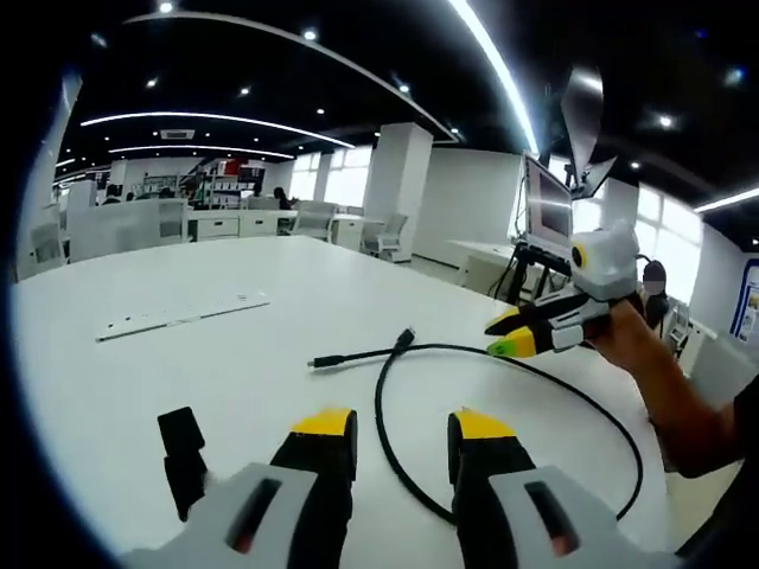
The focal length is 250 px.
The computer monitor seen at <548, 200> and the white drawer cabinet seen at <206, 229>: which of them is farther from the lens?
The white drawer cabinet, I'd say.
